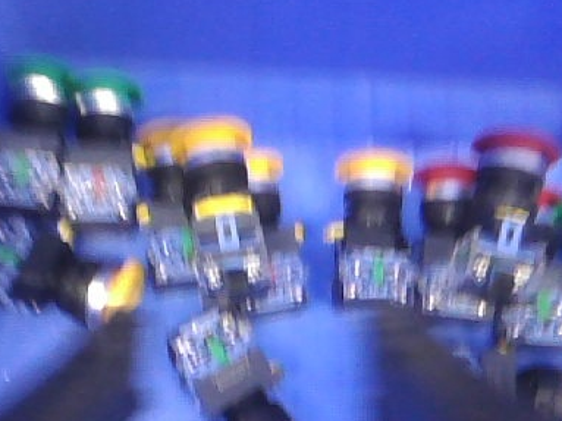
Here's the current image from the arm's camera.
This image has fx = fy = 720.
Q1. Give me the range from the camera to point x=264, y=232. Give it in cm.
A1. Approximately 34.8 cm.

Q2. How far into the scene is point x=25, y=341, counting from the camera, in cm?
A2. Approximately 33.5 cm.

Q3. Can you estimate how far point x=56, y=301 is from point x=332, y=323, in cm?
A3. Approximately 13.4 cm.

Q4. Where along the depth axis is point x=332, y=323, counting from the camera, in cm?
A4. Approximately 36.3 cm.

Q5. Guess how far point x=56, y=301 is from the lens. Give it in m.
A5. Approximately 0.322 m.

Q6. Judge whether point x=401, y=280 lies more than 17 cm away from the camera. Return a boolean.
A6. True

